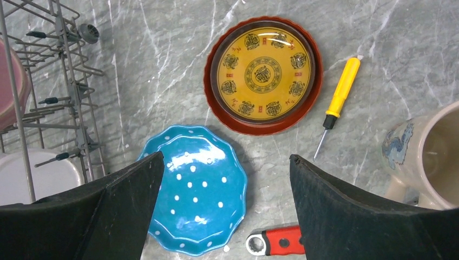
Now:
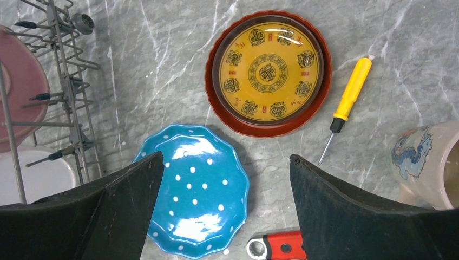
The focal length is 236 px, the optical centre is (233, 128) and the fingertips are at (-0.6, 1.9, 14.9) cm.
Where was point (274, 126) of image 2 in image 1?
[270, 125]
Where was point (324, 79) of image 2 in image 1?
[316, 78]
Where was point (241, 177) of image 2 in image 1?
[239, 175]
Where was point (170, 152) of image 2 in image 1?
[171, 152]
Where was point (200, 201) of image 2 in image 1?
[200, 199]
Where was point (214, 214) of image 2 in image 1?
[214, 211]
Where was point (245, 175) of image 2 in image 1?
[243, 173]
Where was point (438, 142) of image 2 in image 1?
[417, 129]
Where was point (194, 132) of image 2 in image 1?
[194, 133]
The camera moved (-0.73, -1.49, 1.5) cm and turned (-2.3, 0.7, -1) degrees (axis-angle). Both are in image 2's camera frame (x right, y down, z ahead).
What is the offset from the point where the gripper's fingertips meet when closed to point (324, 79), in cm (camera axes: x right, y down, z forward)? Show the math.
Same point in image 1: (316, 78)
Lens distortion: small
With the camera's turn undone = (316, 78) rotated by (2.3, -0.7, 1) degrees = (314, 70)
Parallax in x = 314 - 324 = -10 px
Pixels from centre = 314 - 233 = 81 px
Depth = (focal length * move right - pixels from centre * move ahead) / parallax = (236 * (-0.73) - 81 * 1.5) / (-10) = (-172.28 - 121.5) / (-10) = -293.78 / (-10) = 29.4 cm
Right of the camera = (x - centre x) * depth / focal length = (324 - 233) * 29.4 / 236 = 11.3 cm
Down from the camera = (y - centre y) * depth / focal length = (79 - 128) * 29.4 / 236 = -6.1 cm
Offset = (right, down, depth) - fingertips = (11.3, -6.1, 29.4) - (-0.6, 1.9, 14.9) = (11.9, -8.0, 14.5) cm
Between the fingers? no
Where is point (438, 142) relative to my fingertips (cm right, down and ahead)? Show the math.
Same point in image 1: (417, 129)
Lens distortion: small
With the camera's turn undone = (417, 129) rotated by (2.3, -0.7, 1) degrees = (413, 123)
Parallax in x = 413 - 438 = -25 px
Pixels from centre = 413 - 233 = 180 px
Depth = (focal length * move right - pixels from centre * move ahead) / parallax = (236 * (-0.73) - 180 * 1.5) / (-25) = (-172.28 - 270) / (-25) = -442.28 / (-25) = 17.7 cm
Right of the camera ~ 15.6 cm
Down from the camera ~ 1.0 cm
Offset = (right, down, depth) - fingertips = (15.6, 1.0, 17.7) - (-0.6, 1.9, 14.9) = (16.2, -0.9, 2.8) cm
Between the fingers? no
